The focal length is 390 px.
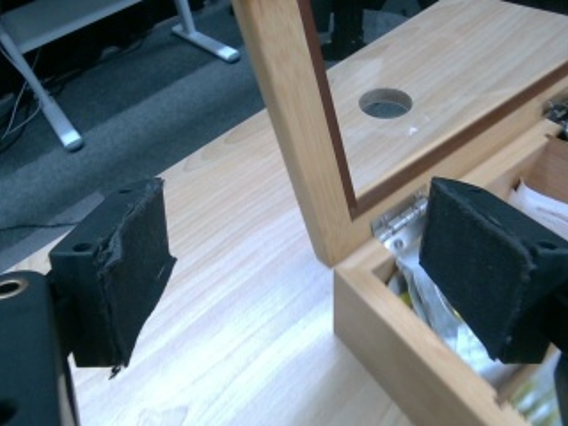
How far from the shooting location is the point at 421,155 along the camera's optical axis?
0.203 metres

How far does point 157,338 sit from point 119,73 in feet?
6.059

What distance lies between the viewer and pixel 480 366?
0.158 m

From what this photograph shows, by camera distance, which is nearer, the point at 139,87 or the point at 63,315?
the point at 63,315

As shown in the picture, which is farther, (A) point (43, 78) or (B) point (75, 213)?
(A) point (43, 78)

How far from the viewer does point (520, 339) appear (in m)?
0.081

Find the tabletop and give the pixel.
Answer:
[384, 103]

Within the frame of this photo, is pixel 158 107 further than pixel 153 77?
No

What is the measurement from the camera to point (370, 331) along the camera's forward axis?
0.185 meters

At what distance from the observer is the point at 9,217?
49.88 inches

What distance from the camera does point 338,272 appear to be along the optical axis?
7.13 inches

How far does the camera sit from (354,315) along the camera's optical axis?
0.629 ft

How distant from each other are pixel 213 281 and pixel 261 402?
0.287 ft

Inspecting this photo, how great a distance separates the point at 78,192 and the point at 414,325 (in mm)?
1385

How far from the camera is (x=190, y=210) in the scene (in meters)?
0.315

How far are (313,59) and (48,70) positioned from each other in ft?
6.725

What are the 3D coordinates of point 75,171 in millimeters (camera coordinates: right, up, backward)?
(-766, 153, -1381)

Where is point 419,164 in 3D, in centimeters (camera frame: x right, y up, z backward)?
(6.9, 2.5, -19.9)
